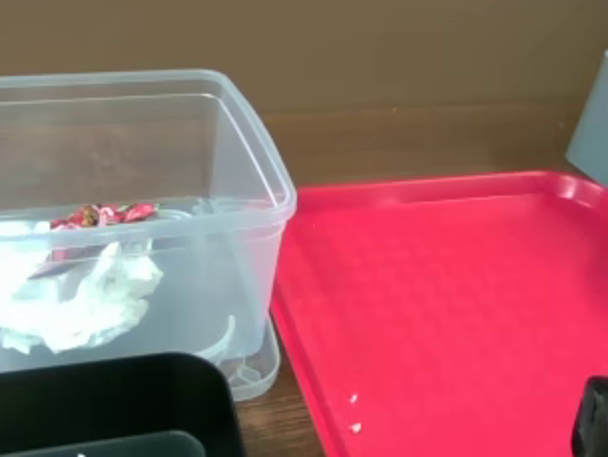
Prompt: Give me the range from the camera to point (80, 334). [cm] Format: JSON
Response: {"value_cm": 29.7}

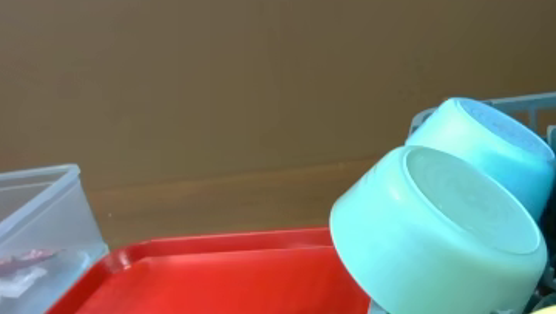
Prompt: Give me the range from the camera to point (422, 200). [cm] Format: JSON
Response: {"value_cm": 22.2}

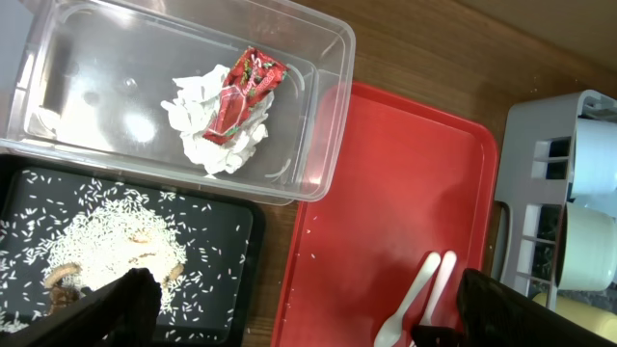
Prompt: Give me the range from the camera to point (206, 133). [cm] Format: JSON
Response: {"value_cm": 32.2}

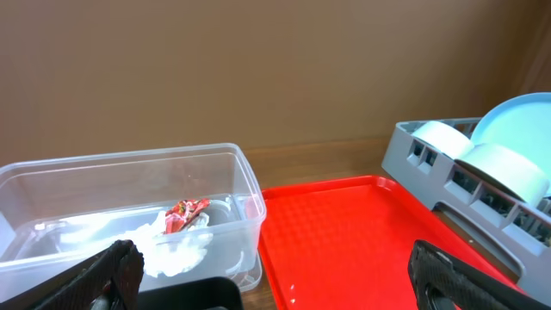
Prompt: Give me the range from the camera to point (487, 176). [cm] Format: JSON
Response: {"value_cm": 39.0}

